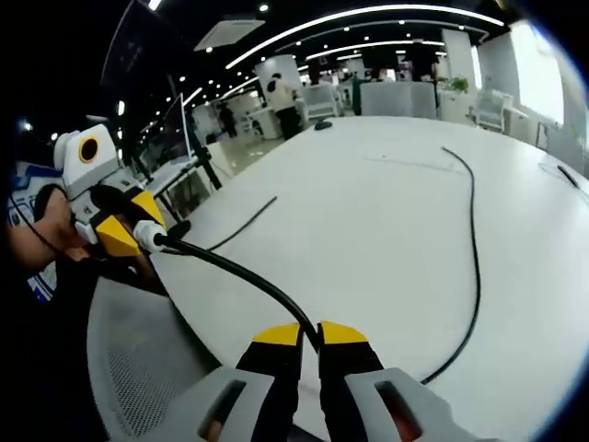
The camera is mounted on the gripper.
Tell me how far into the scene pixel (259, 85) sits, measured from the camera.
178.3 in

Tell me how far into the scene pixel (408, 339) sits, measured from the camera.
6.8 in

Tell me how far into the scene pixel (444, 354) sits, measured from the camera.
5.5 in

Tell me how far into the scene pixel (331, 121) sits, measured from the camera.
40.5 in

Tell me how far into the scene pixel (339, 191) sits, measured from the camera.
16.9 in

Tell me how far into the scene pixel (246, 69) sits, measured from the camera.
168.6 in

